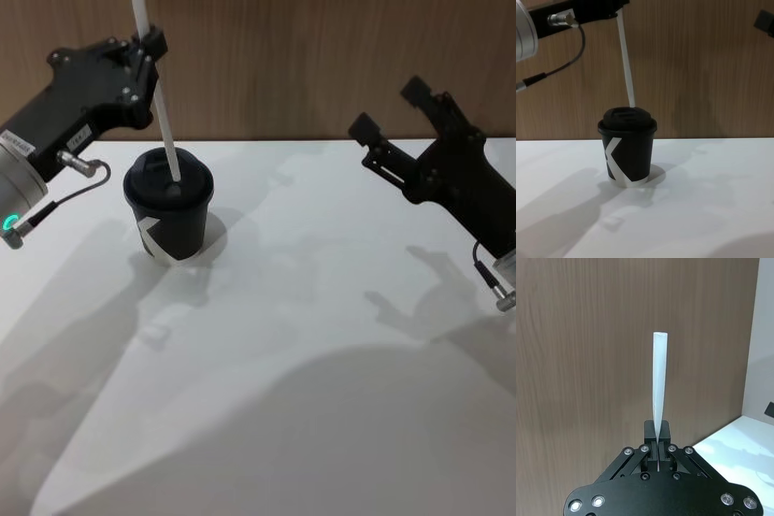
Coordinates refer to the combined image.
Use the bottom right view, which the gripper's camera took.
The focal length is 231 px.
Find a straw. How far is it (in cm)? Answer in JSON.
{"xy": [659, 387], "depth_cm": 15.6}
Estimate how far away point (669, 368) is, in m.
0.504
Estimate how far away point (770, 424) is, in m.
0.771
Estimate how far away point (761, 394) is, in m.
0.762
